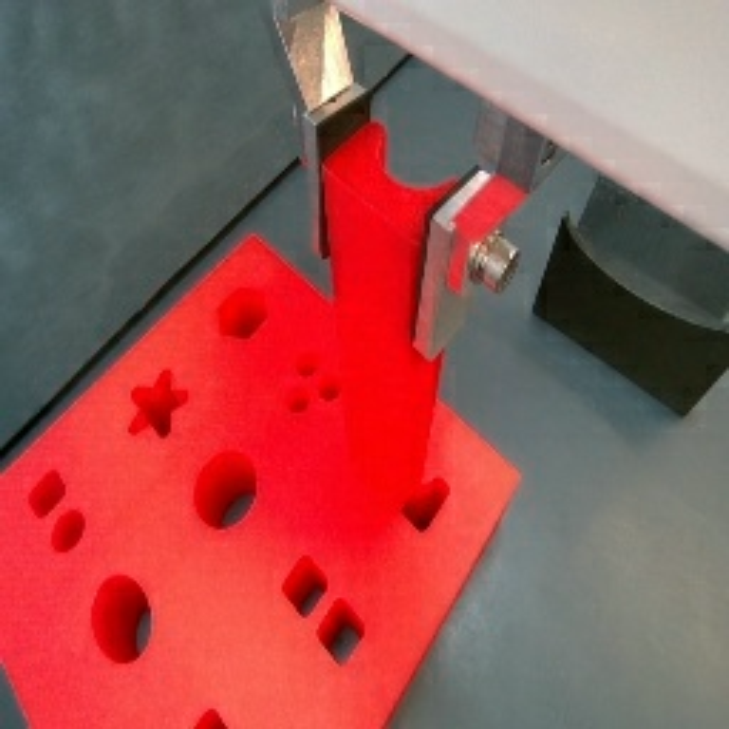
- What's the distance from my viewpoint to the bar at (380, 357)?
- The camera is separated from the bar at (380, 357) by 159 millimeters.
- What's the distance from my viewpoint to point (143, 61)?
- The camera is separated from point (143, 61) by 357 millimeters.
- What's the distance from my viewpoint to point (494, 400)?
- The camera is separated from point (494, 400) by 321 millimeters.
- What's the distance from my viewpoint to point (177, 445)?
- The camera is separated from point (177, 445) by 261 millimeters.
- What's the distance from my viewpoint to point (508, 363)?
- The camera is separated from point (508, 363) by 334 millimeters.
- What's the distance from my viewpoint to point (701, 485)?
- The camera is separated from point (701, 485) by 288 millimeters.
